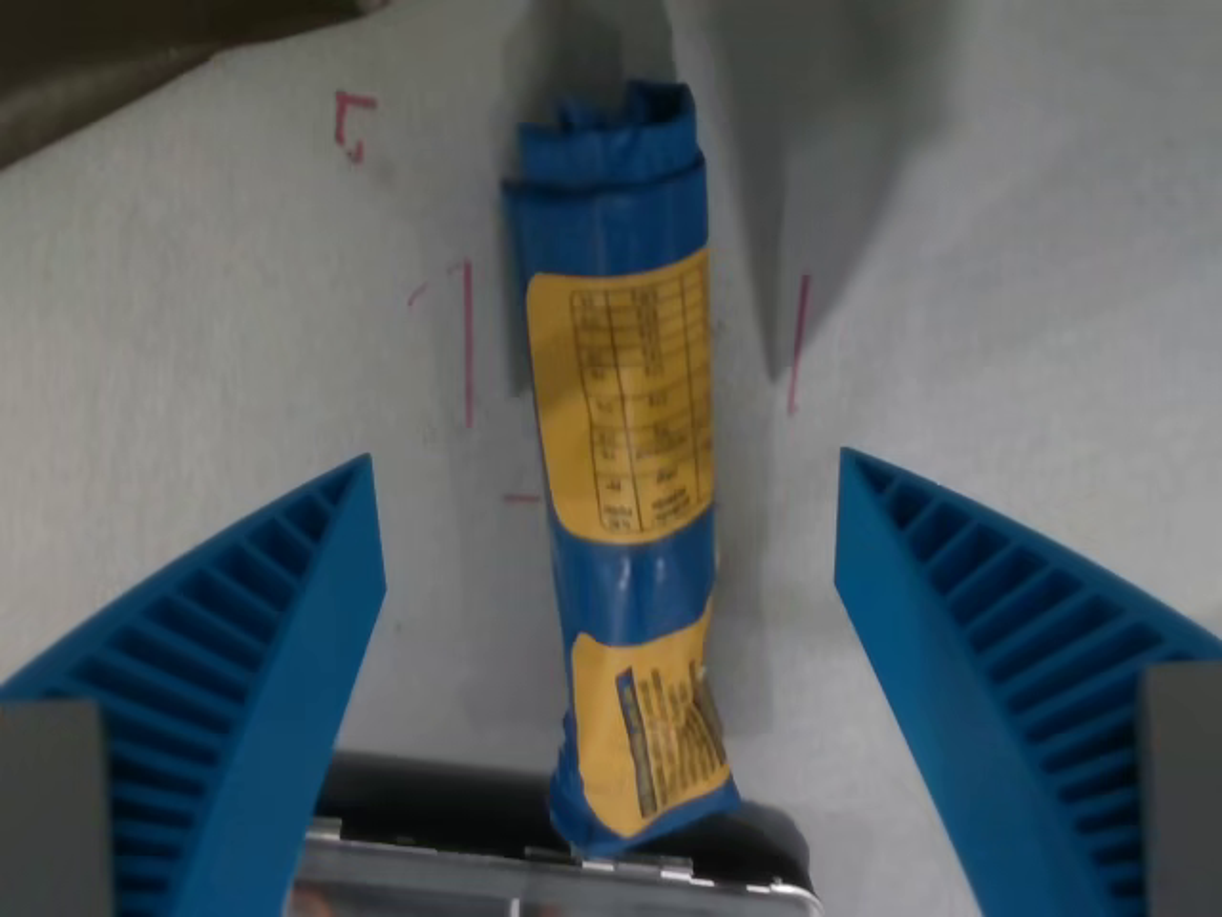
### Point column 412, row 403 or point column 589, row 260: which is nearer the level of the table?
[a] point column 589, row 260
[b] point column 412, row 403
b

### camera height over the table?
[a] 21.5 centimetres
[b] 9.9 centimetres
a

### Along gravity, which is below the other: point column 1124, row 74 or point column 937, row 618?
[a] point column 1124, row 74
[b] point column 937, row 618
a

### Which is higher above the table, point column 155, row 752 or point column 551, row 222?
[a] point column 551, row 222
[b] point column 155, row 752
b

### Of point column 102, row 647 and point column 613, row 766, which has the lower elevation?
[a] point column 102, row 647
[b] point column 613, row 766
b

